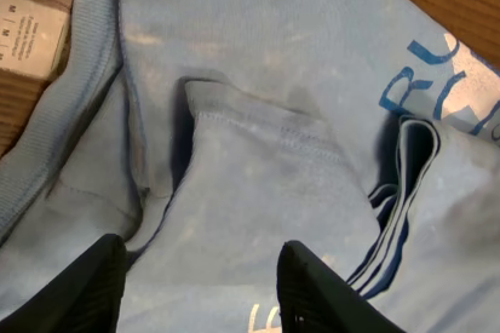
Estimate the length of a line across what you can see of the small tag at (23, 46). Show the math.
Actual span: about 2.6 cm
Edges: (17, 73), (35, 2)
Span in the image = sqrt((35 - 17)^2 + (73 - 2)^2) = 73 px
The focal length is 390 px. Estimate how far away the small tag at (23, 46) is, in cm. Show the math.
Depth = focal length * actual span / span in the image = 390 * 2.6 / 73 = 13.9 cm
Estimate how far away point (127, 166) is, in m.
0.164
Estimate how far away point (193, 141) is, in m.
0.151
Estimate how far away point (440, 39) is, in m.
0.219
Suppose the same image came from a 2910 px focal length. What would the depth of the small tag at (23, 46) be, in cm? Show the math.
Depth = focal length * actual span / span in the image = 2910 * 2.6 / 73 = 103.6 cm
